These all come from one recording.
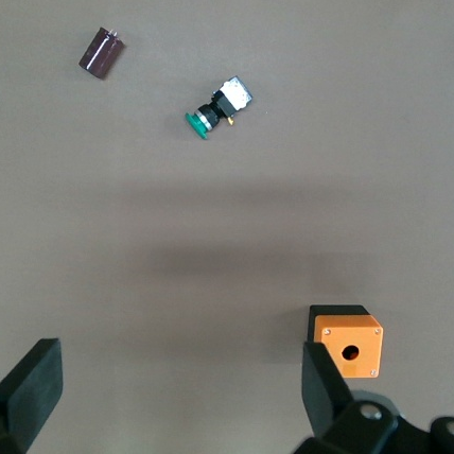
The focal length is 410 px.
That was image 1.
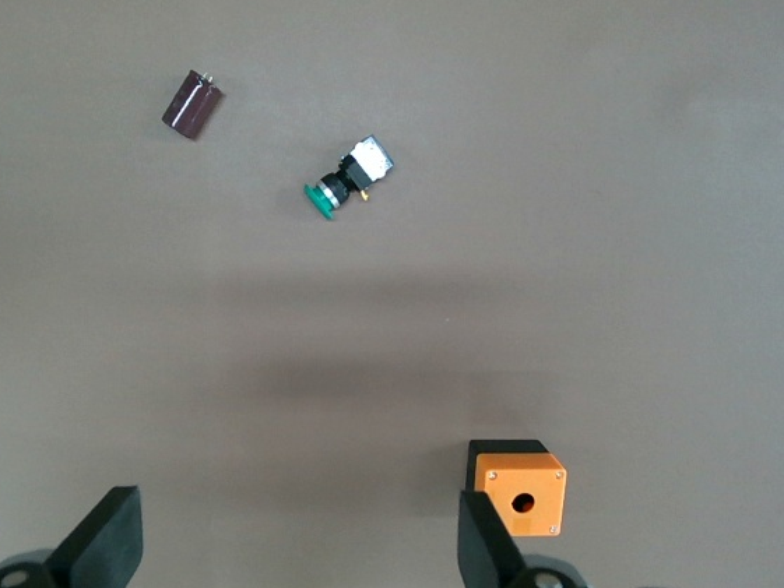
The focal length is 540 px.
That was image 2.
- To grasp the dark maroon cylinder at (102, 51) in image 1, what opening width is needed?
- Something like 34 mm.
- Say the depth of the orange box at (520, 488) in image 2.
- About 509 mm from the camera.
